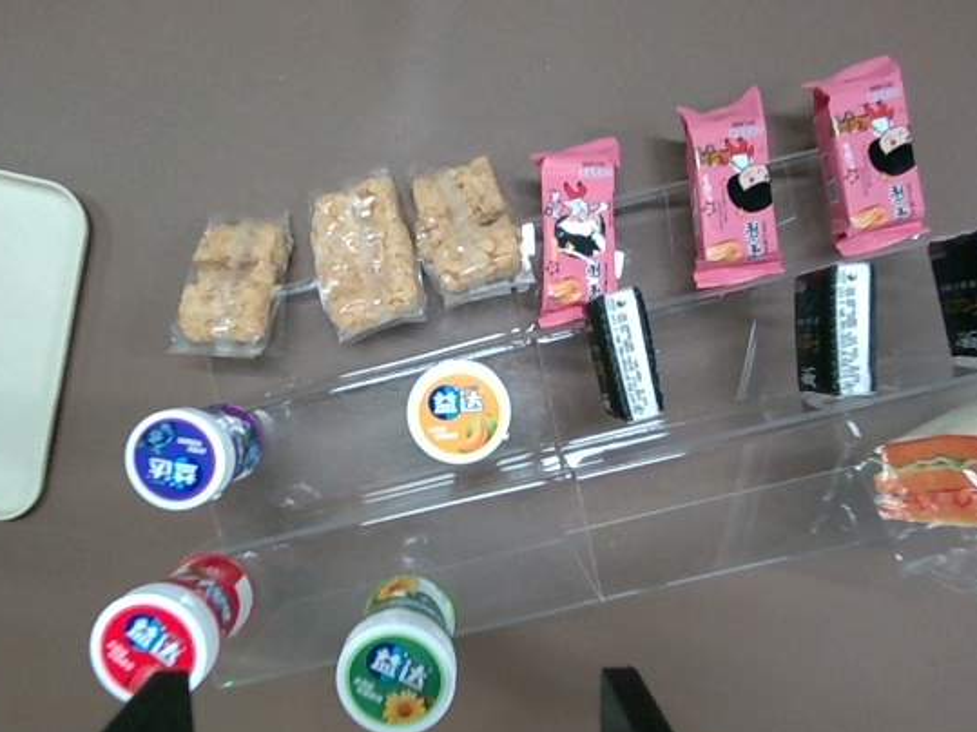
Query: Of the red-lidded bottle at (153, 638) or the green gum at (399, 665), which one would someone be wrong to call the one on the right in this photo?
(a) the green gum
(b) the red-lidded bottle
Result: (b) the red-lidded bottle
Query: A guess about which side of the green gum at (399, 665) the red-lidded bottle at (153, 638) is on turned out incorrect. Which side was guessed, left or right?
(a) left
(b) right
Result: (b) right
